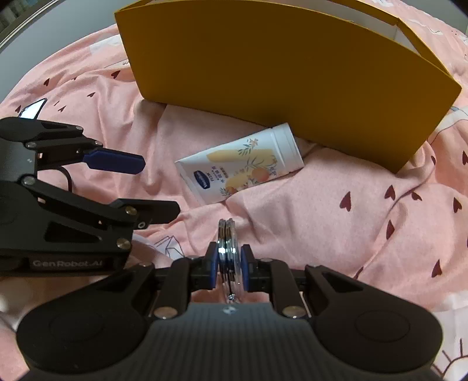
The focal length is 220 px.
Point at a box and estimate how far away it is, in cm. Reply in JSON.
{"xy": [278, 73], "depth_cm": 14.2}
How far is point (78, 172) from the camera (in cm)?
19.7
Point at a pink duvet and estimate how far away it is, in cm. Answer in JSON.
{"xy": [336, 211], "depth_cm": 15.0}
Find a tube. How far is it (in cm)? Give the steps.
Location: (243, 167)
Endpoints: (231, 141), (248, 188)
Apparent span = sqrt((248 - 231)**2 + (188 - 141)**2) = 50 px
Physical span ~ 4.4 cm
Depth = focal length * physical span / apparent span = 220 * 4.4 / 50 = 19.4 cm
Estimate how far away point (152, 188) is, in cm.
22.3
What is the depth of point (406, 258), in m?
0.113
